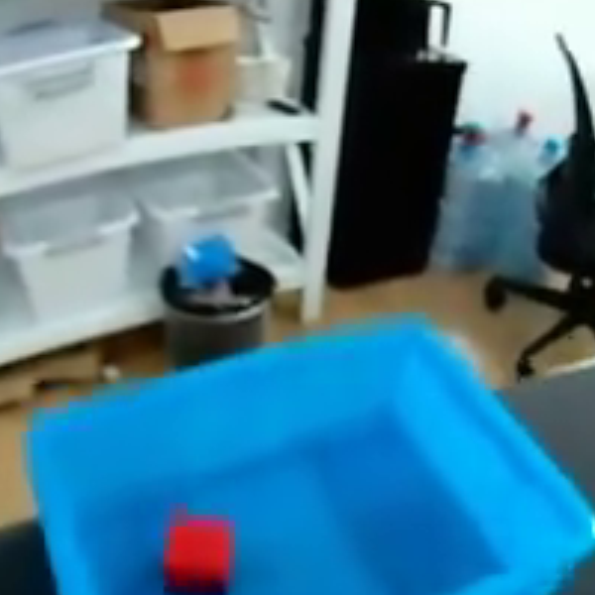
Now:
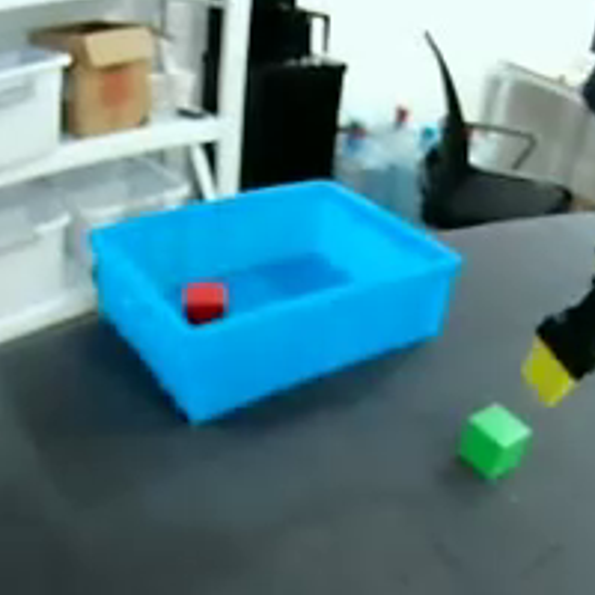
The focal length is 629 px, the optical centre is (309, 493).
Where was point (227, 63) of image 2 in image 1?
[329, 52]
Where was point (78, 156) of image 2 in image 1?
[148, 150]
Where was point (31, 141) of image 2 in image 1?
[92, 132]
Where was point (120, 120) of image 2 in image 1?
[200, 111]
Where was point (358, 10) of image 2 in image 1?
[483, 1]
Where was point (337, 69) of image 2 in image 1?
[456, 67]
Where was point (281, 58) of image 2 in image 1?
[392, 50]
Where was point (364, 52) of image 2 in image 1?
[487, 48]
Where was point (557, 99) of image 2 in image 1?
out of view
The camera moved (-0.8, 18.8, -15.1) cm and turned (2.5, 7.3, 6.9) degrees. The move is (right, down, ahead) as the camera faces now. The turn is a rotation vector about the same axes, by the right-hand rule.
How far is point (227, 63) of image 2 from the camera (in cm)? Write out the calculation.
In image 1: (329, 52)
Lens distortion: too large to triangulate
Estimated depth ~ 124.4 cm
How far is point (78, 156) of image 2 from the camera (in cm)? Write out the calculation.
In image 1: (148, 150)
Lens distortion: too large to triangulate
Estimated depth ~ 119.9 cm
